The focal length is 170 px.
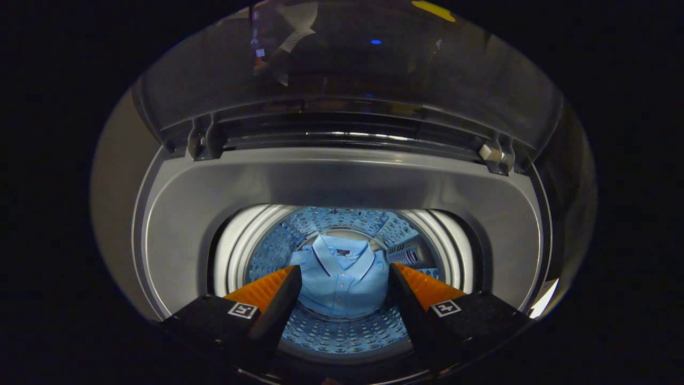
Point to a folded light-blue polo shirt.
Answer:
(339, 280)

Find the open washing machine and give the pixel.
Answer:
(342, 181)

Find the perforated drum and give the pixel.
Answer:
(342,332)

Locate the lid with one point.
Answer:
(348, 80)

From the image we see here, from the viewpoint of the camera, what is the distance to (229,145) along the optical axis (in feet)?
0.35
